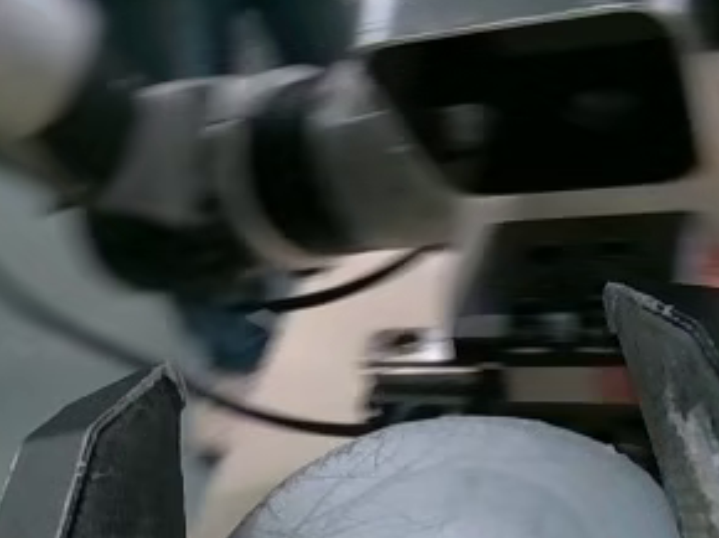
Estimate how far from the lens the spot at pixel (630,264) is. About 15.4 cm from the camera.
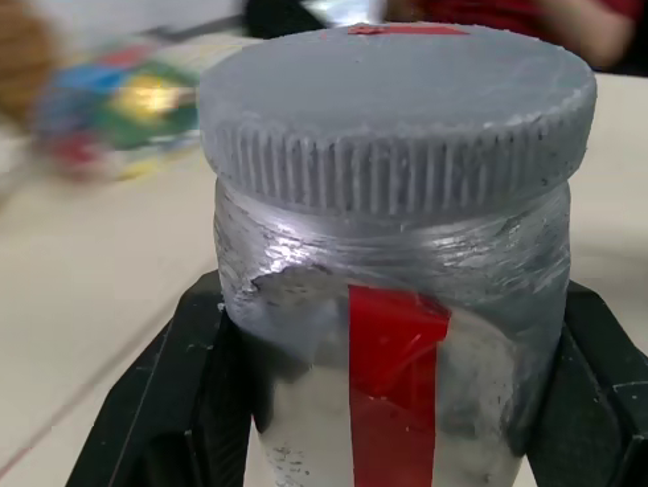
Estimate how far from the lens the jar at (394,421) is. About 6.7 cm from the camera.
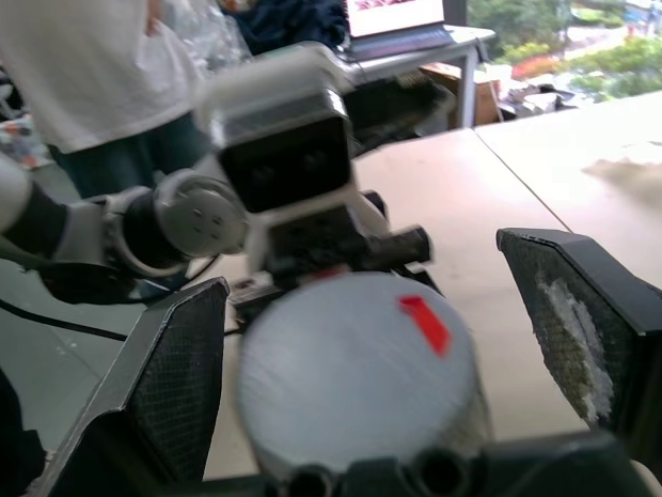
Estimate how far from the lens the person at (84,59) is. About 91.4 cm from the camera.
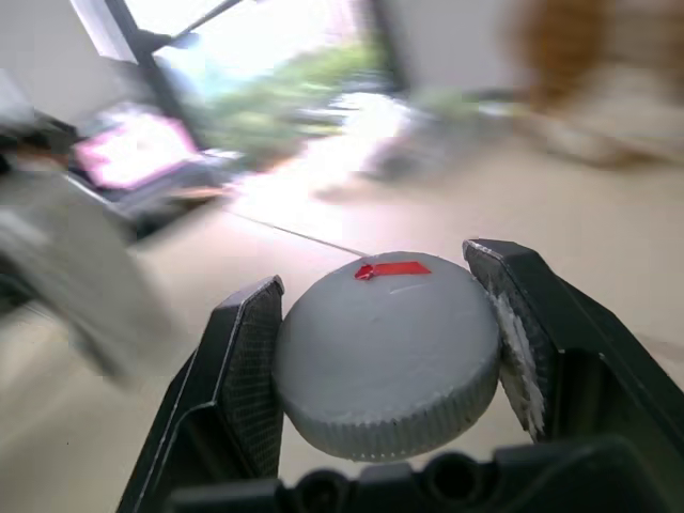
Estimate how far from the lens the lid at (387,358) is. About 7.6 cm from the camera.
